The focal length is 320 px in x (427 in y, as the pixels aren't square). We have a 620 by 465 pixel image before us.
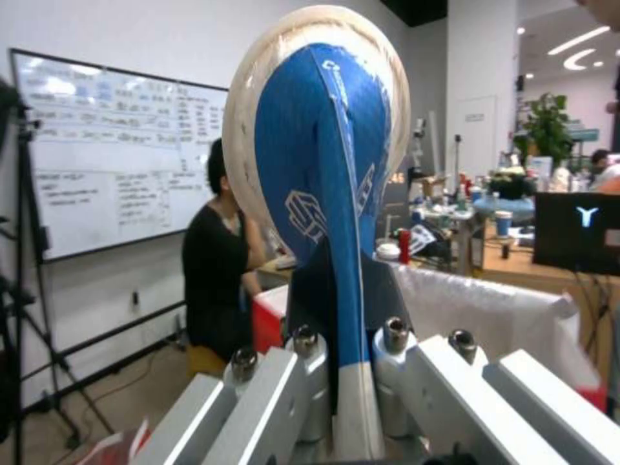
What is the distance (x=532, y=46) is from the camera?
5.183 meters

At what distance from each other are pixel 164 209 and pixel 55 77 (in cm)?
86.5

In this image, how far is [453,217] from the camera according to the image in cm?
224.6

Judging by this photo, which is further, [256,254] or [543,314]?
[256,254]

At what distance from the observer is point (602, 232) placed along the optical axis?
4.043ft

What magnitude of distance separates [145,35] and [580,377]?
108.95 inches

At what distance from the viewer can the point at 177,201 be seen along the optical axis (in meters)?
2.447

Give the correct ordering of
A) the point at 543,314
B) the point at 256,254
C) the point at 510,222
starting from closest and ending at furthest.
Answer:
1. the point at 543,314
2. the point at 256,254
3. the point at 510,222

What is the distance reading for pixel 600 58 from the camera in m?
4.890

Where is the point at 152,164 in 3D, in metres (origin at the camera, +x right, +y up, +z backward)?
(-1.128, 0.393, -2.269)

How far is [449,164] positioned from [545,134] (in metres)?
1.404

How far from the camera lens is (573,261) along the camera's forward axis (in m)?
1.307

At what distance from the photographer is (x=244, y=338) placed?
5.405 ft

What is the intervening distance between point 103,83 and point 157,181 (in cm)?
56.8

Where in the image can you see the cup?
(323, 162)

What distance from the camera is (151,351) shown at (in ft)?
8.397

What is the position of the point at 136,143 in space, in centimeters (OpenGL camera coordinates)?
(-119.4, 48.5, -217.3)

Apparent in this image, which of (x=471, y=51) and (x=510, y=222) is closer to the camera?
(x=510, y=222)
